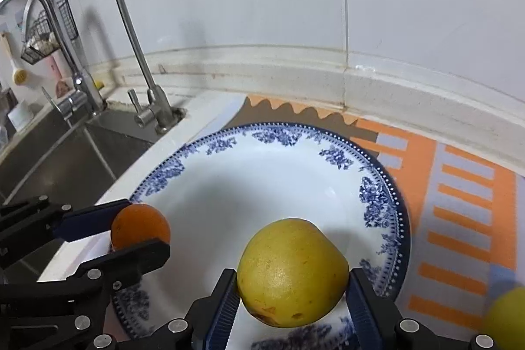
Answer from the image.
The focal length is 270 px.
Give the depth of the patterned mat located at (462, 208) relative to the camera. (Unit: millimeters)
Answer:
Close to 177 millimeters.
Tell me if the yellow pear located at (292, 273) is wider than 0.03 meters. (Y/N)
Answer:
Y
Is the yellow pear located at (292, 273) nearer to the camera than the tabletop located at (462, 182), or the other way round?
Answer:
It looks like the yellow pear is nearer.
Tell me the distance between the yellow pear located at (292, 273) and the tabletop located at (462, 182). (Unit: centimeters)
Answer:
Roughly 18 centimeters.
